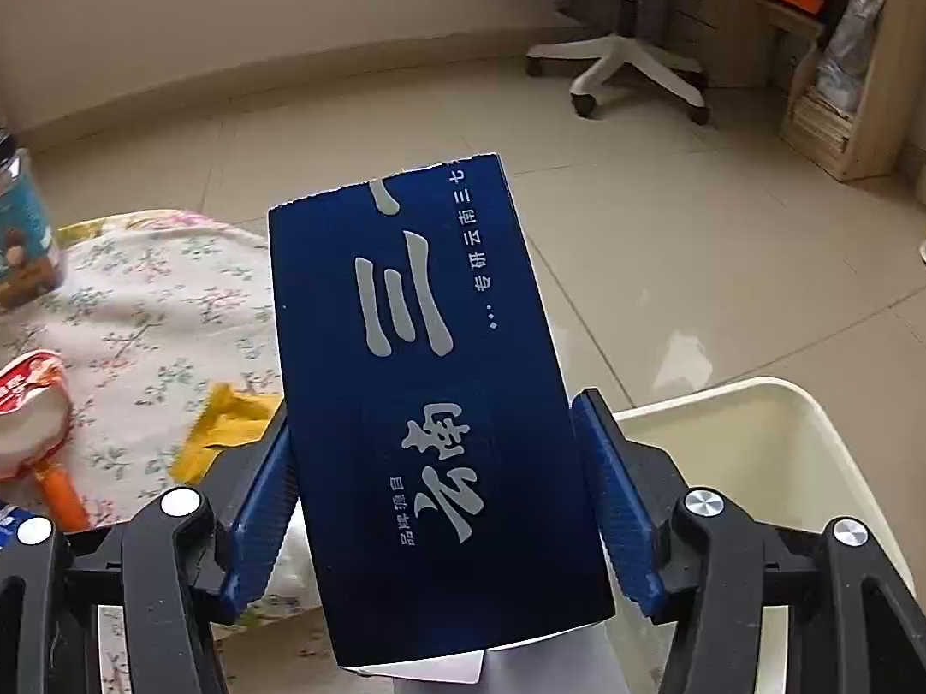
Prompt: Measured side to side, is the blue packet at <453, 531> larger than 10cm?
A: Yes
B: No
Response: B

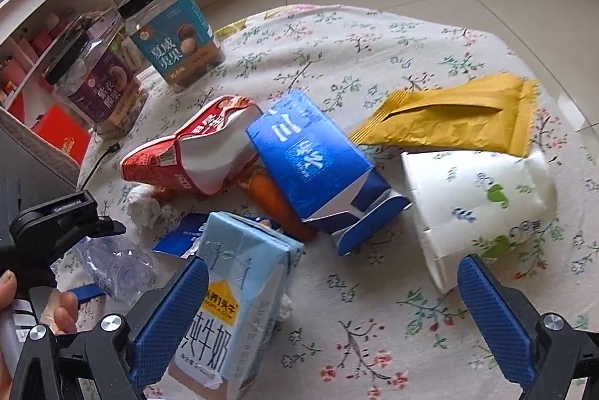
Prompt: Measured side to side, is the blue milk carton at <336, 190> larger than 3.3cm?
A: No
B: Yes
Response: B

